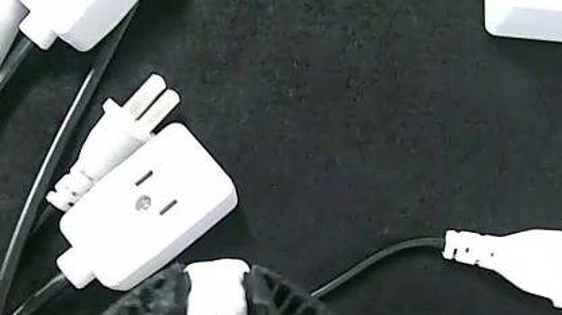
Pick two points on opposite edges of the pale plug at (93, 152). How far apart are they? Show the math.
Actual size ≈ 5.3 cm
Edge pixels: (47, 199), (165, 82)
Size in the image = √((165 − 47)² + (199 − 82)²) = 166 px
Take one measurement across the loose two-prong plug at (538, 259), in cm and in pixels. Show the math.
Actual size ≈ 2.0 cm
Edge pixels: (537, 229), (540, 298)
Size in the image = √((540 − 537)² + (298 − 229)²) = 69 px
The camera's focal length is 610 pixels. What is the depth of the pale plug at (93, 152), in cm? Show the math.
Distance = focal length × actual size ÷ size in the image = 610 × 5.3 ÷ 166 = 19.5 cm
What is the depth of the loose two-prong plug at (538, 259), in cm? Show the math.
Distance = focal length × actual size ÷ size in the image = 610 × 2.0 ÷ 69 = 17.7 cm
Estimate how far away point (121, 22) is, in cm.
21.4
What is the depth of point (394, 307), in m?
0.190
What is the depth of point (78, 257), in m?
0.182
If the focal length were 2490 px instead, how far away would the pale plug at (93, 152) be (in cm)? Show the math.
Distance = focal length × actual size ÷ size in the image = 2490 × 5.3 ÷ 166 = 79.5 cm
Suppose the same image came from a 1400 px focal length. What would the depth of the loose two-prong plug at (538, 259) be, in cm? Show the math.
Distance = focal length × actual size ÷ size in the image = 1400 × 2.0 ÷ 69 = 40.6 cm
